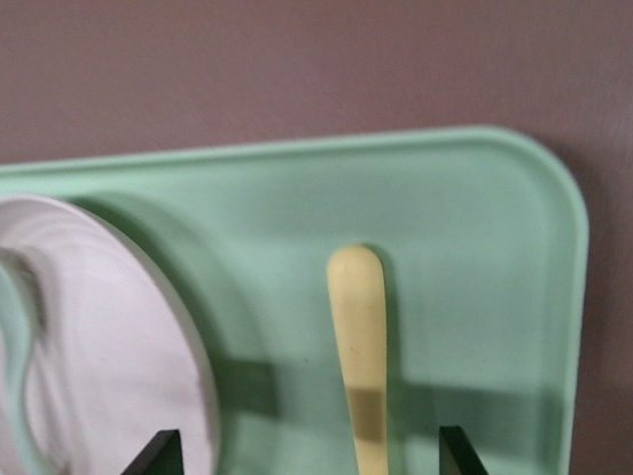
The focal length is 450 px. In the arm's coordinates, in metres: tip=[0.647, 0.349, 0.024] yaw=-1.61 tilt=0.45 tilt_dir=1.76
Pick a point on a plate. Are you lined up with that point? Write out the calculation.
Plate: at (96, 343)
Spot straight below the gripper: (342, 404)
Gap right in the picture ≈ -0.144 m
Gap up in the picture ≈ 0.007 m
Picture right, in the arm's axes = (cos(yaw), sin(yaw)) = (cos(-1.61), sin(-1.61)) = (-0.039, -0.999)
Picture up, in the arm's axes = (-sin(yaw), cos(yaw)) = (0.999, -0.039)
Move = gap right × picture right + gap up × picture up = -0.144 × (-0.039, -0.999) + 0.007 × (0.999, -0.039) = (0.013, 0.144) m
Goal = tip + move = (0.647, 0.349) + (0.013, 0.144) = (0.660, 0.493) m
Length of the move = √(0.013² + 0.144²) = 0.145 m
Lined up (within 0.02 m)? 0.145 ≥ 0.02, so no
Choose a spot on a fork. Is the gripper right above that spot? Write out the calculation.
Fork: at (361, 379)
Spot straight below the gripper: (342, 404)
Gap right in the picture ≈ 0.011 m
Gap up in the picture ≈ 0.015 m
Picture right, in the arm's axes = (cos(yaw), sin(yaw)) = (cos(-1.61), sin(-1.61)) = (-0.039, -0.999)
Picture up, in the arm's axes = (-sin(yaw), cos(yaw)) = (0.999, -0.039)
Move = gap right × picture right + gap up × picture up = 0.011 × (-0.039, -0.999) + 0.015 × (0.999, -0.039) = (0.015, -0.012) m
Goal = tip + move = (0.647, 0.349) + (0.015, -0.012) = (0.662, 0.337) m
Length of the move = √(0.015² + (-0.012)²) = 0.019 m
Lined up (within 0.02 m)? 0.019 < 0.02, so yes
